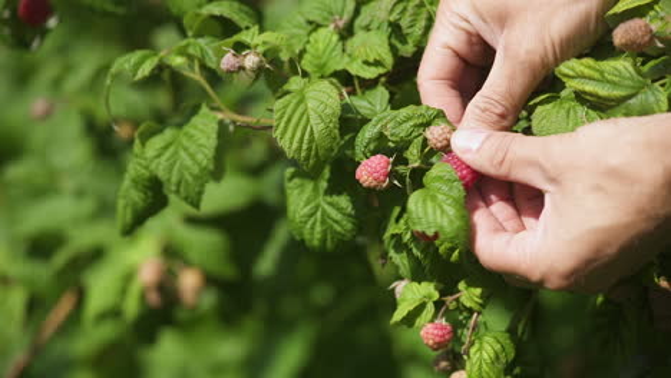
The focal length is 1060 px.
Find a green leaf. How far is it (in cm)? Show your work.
Pixel: (185, 156)
Endpoints: (172, 194), (202, 106)
Apparent size = sqrt((202 - 172)^2 + (194 - 106)^2) = 93 px
Real size: about 5.2 cm
Depth = focal length * real size / apparent size = 1060 * 5.2 / 93 = 59.3 cm
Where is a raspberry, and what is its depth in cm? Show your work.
Pixel: (633, 36)
Endpoints: (612, 37), (653, 33)
Apparent size = sqrt((653 - 612)^2 + (37 - 33)^2) = 41 px
Real size: about 1.9 cm
Depth = focal length * real size / apparent size = 1060 * 1.9 / 41 = 49.1 cm
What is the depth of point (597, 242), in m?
0.49
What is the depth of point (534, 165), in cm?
50.1
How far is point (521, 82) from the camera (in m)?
0.53
